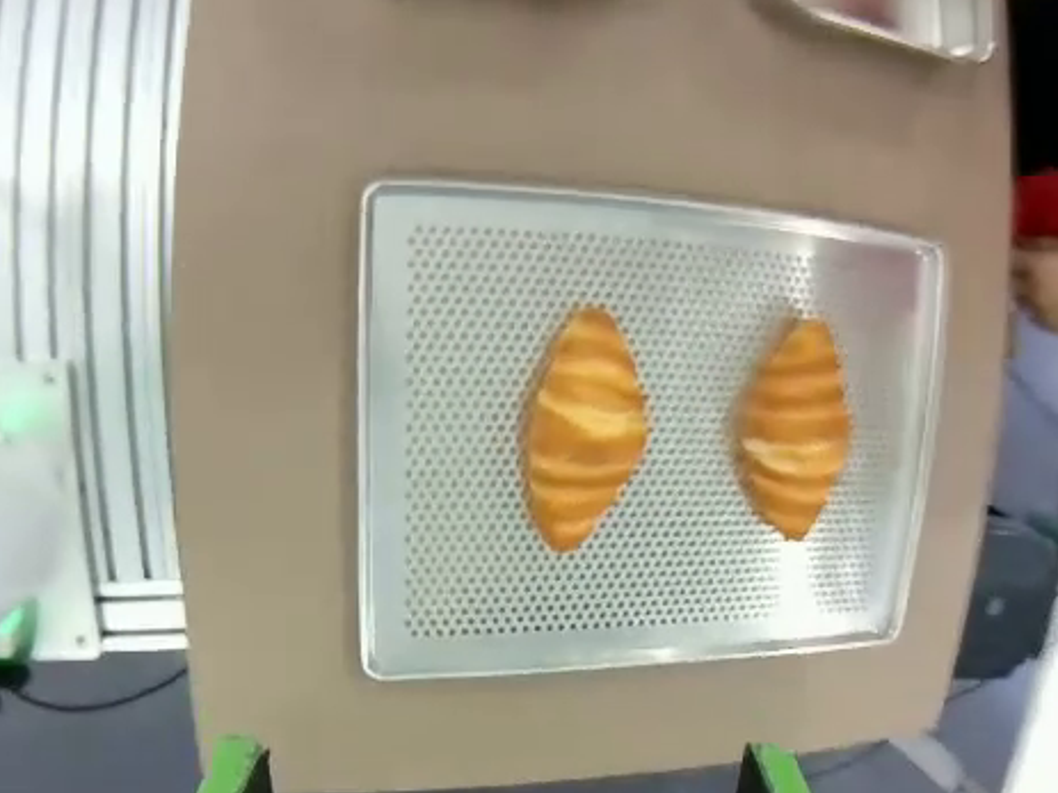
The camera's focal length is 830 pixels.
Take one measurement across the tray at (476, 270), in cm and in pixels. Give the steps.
Physical span ~ 30.7 cm
Edge pixels: (651, 199), (651, 661)
Span in pixels = 661 - 199 = 462 px
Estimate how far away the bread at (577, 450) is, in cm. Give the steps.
Physical span ~ 12.9 cm
Edge pixels: (544, 539), (621, 336)
Span in pixels = sqrt((621 - 544)**2 + (539 - 336)**2) = 217 px
Distance = focal length * physical span / span in pixels = 830 * 12.9 / 217 = 49.3 cm
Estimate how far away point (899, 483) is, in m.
0.573
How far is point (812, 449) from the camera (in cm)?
49.7
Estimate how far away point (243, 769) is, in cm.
11.9
